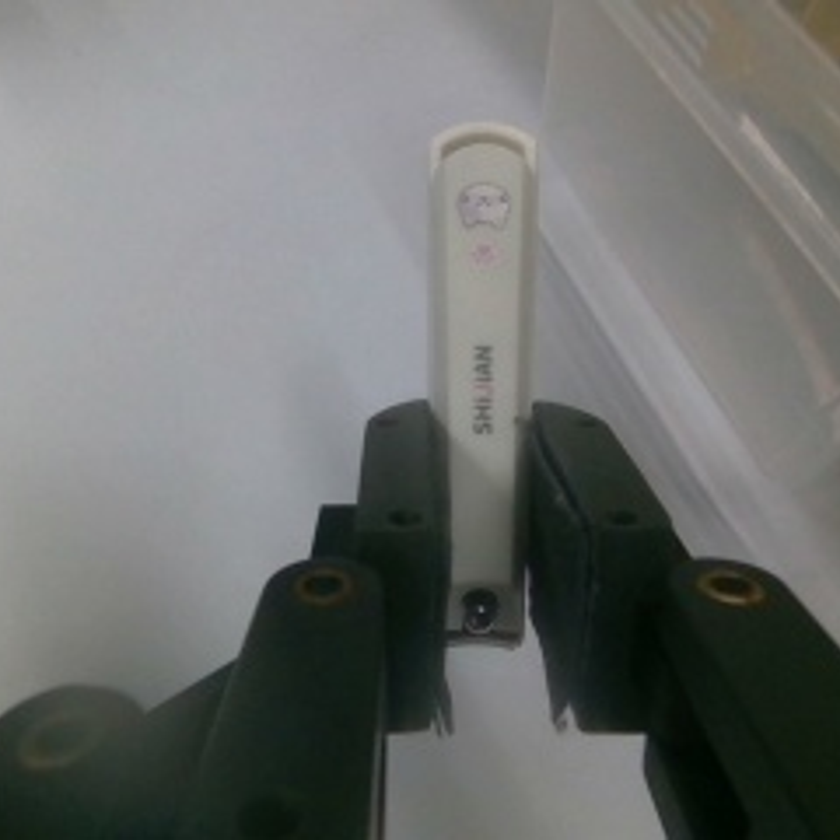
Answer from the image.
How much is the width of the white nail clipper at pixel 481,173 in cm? 1.1
